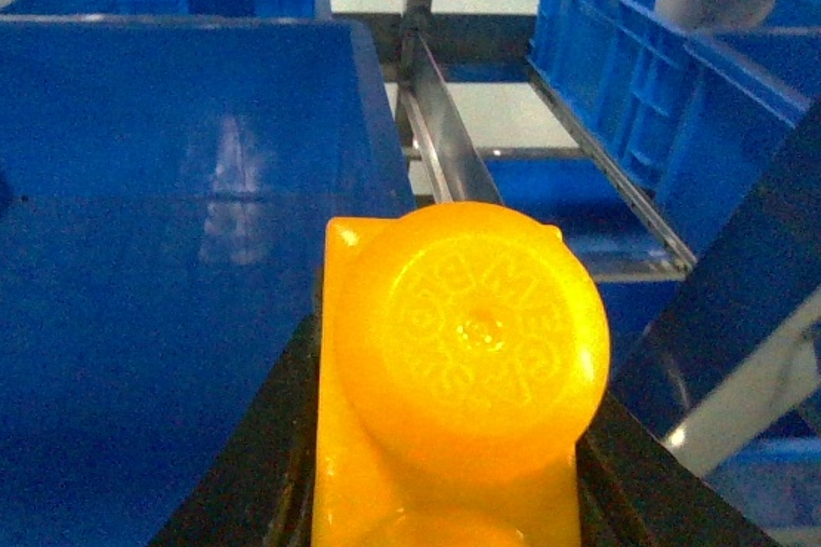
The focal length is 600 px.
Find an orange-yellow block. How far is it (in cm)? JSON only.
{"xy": [466, 348], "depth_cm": 6.4}
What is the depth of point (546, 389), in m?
0.06
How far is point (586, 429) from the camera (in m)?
0.07
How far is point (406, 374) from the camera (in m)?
0.06
